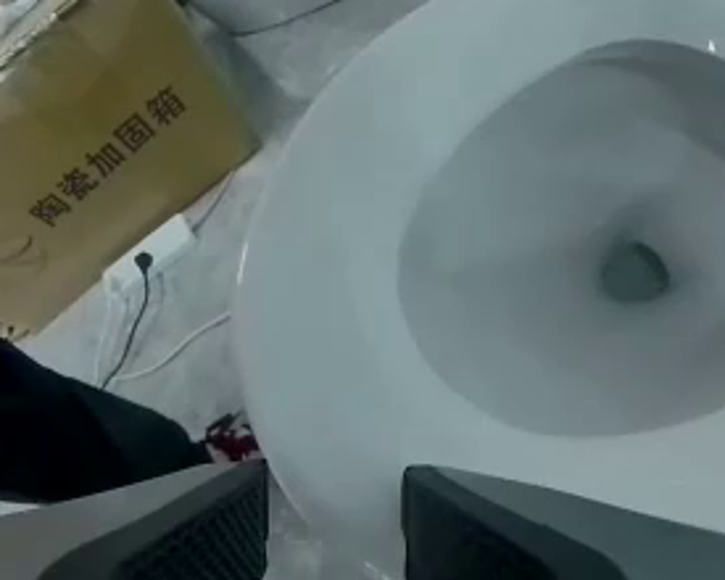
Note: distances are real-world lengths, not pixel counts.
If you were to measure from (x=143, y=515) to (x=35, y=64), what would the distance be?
2.206ft

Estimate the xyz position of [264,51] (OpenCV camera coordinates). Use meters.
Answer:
(-0.263, -0.658, 0.968)

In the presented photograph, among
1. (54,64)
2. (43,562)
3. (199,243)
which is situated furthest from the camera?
(199,243)

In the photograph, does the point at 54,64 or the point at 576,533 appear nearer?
the point at 576,533

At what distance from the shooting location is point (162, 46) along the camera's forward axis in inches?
20.54

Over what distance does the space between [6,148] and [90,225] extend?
0.213 meters

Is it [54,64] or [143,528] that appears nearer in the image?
[143,528]

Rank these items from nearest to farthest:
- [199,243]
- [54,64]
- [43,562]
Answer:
[43,562] < [54,64] < [199,243]

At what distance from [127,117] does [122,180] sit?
122mm

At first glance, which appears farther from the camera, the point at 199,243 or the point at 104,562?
the point at 199,243

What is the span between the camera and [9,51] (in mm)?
397

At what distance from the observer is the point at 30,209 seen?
559 millimetres

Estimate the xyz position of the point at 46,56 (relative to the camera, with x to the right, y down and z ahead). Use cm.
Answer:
(-45.8, -33.8, 42.4)

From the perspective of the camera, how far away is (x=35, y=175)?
52.7cm

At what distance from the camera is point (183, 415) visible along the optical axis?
0.579 meters

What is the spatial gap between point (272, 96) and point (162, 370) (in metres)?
0.663

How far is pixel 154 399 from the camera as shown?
60.1 cm

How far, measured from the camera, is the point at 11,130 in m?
0.458

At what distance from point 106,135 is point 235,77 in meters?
0.498

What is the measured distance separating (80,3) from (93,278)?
531mm

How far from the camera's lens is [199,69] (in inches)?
23.07

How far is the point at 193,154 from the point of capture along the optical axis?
2.267 feet

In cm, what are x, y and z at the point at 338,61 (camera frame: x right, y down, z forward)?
(-5.3, -55.0, 87.2)
